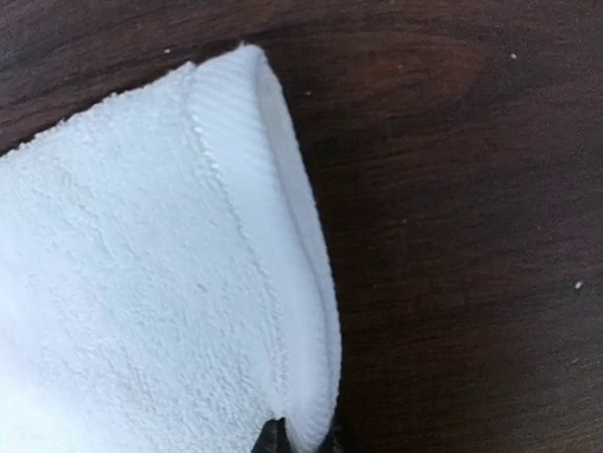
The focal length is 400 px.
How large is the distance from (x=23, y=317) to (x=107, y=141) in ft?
0.179

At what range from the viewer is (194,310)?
78 mm

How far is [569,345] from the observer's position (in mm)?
77

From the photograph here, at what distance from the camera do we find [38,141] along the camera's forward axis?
0.081 m

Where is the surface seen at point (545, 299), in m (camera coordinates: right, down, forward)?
(0.054, 0.016, 0.076)

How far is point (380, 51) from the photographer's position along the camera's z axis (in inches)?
2.87

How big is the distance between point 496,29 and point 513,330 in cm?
6.4

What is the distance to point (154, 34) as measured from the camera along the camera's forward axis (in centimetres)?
7.7

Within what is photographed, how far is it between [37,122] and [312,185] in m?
0.071

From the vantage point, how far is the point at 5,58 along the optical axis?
8.2 centimetres

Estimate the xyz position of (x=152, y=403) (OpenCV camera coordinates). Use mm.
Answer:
(-36, 42, 85)

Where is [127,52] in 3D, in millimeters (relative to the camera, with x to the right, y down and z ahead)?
(-39, -39, 78)

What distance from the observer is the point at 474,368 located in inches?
3.17

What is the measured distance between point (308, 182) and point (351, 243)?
0.58 inches

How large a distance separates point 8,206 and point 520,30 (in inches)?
4.90

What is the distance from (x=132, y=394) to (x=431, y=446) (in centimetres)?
7.4

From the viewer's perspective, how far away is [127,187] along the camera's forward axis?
0.076 m

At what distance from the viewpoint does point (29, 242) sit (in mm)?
82
